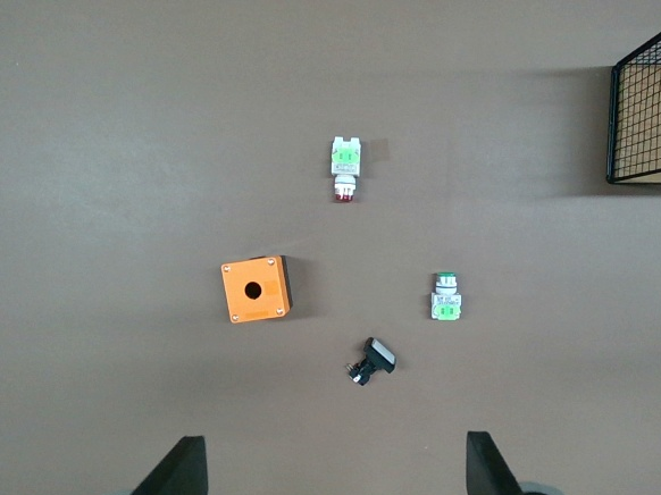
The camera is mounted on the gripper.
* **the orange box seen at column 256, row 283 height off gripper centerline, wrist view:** up 0.02 meters
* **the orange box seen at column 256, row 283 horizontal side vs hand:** left
